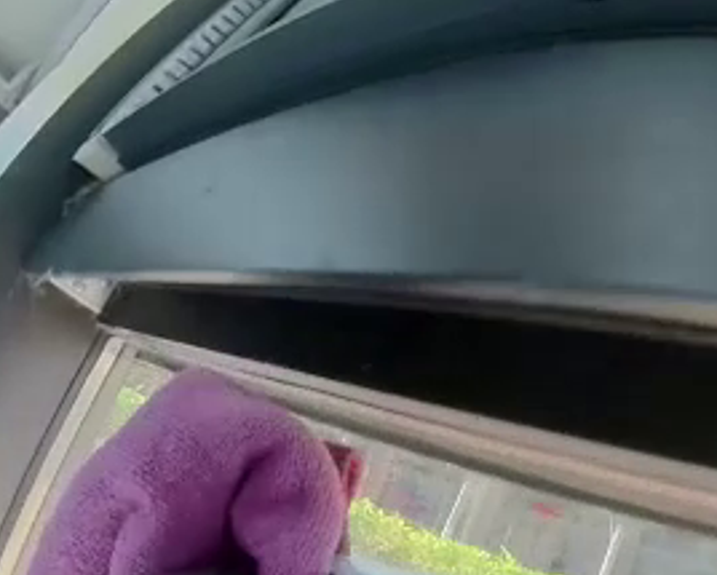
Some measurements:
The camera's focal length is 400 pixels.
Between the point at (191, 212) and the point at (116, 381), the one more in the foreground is the point at (191, 212).
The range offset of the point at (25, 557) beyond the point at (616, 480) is 8.4 centimeters.
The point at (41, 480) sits 19.2 centimeters from the camera.
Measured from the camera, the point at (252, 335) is 15.8 centimeters away.
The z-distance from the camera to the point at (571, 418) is 9.1 centimeters.
